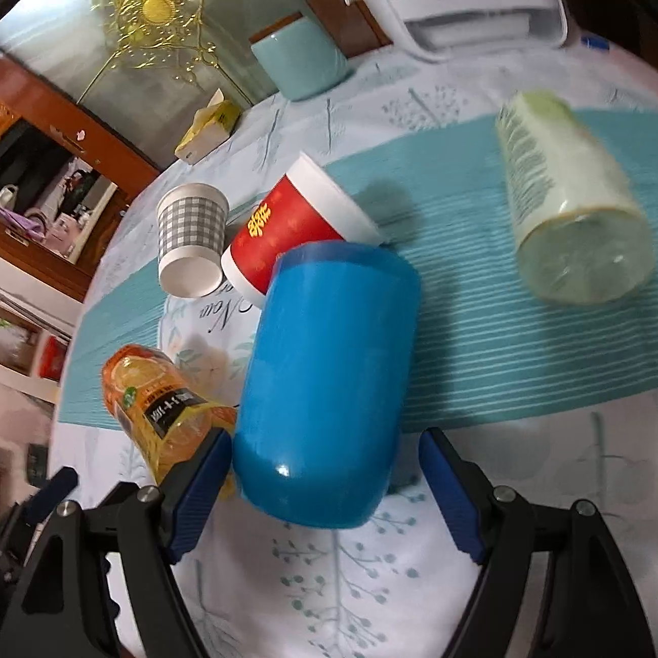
Question: camera to the blue plastic cup distance pls
A: 18.6 centimetres
B: 9.9 centimetres
C: 5.3 centimetres
D: 2.8 centimetres
Answer: B

Question: Determine the physical width of the blue plastic cup.
A: 6.0 centimetres
B: 2.4 centimetres
C: 9.4 centimetres
D: 3.8 centimetres
Answer: A

Question: Can you estimate how far the pale green bottle @ (572, 208) is from the blue plastic cup @ (324, 385)?
A: 6.2 centimetres
B: 10.3 centimetres
Answer: B

